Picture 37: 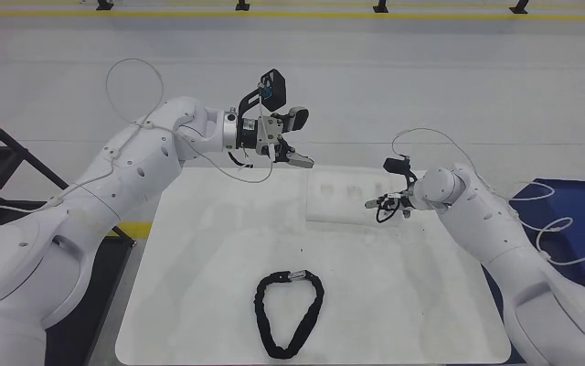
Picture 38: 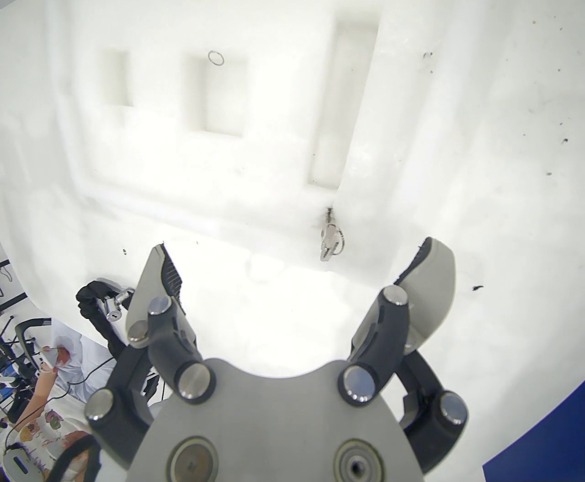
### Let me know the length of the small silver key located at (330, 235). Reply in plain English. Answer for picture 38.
Judging from the image, the small silver key located at (330, 235) is about 32 millimetres long.

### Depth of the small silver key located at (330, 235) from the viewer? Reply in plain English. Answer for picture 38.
The small silver key located at (330, 235) is at a depth of 146 millimetres.

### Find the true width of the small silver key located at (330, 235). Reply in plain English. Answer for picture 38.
The estimated width of the small silver key located at (330, 235) is 15 millimetres.

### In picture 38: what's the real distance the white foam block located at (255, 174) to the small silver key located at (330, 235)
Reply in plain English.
The white foam block located at (255, 174) and the small silver key located at (330, 235) are 69 millimetres apart.

